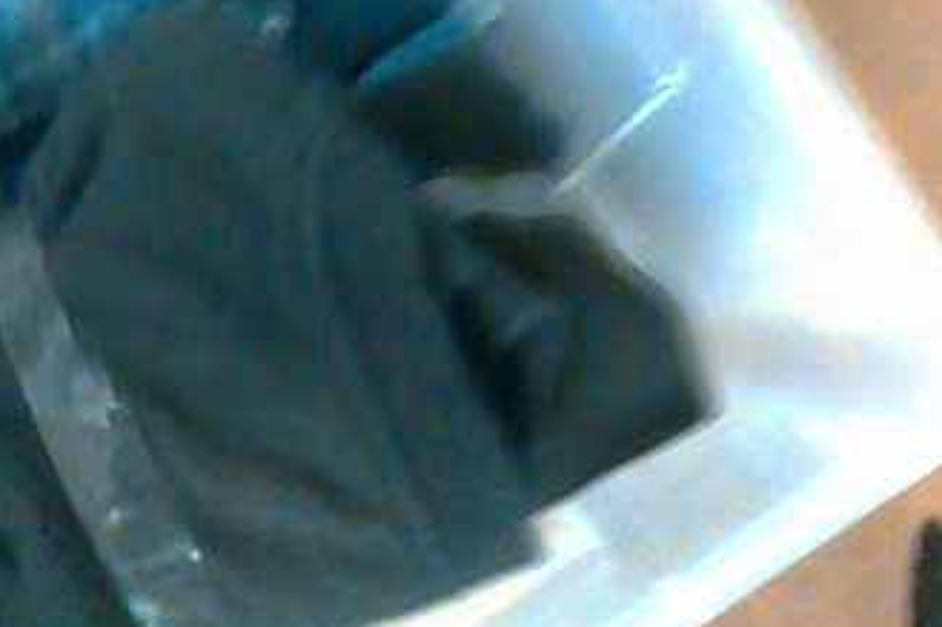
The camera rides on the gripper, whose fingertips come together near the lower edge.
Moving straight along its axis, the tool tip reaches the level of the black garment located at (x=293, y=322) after 8.7cm.
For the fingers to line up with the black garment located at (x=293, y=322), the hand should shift 2.0cm left.
